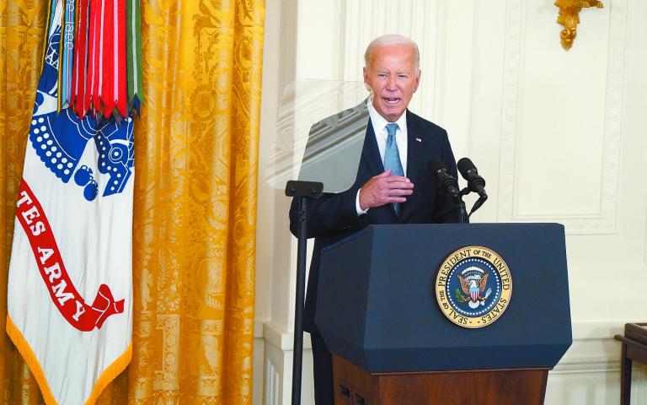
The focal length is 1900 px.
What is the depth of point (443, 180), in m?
4.239
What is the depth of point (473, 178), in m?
4.236
